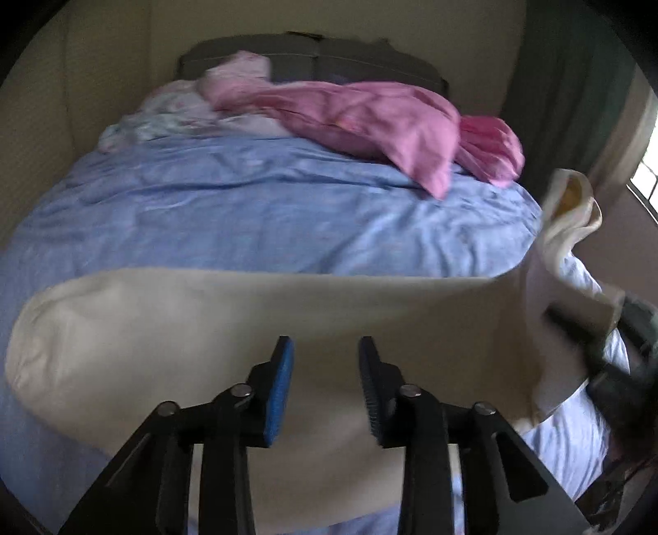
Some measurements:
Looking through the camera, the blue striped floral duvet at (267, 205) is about thirty-six centimetres away.
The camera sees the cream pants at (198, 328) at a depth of twenty-two centimetres.
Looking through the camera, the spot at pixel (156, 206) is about thirty-three centimetres away.
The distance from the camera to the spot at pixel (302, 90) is forty-eight centimetres.
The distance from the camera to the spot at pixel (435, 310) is twenty-five centimetres.
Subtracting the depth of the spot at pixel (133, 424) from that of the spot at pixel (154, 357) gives four centimetres.
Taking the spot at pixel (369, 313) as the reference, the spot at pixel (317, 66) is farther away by eighty-eight centimetres.
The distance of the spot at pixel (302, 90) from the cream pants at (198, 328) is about fifty-seven centimetres.
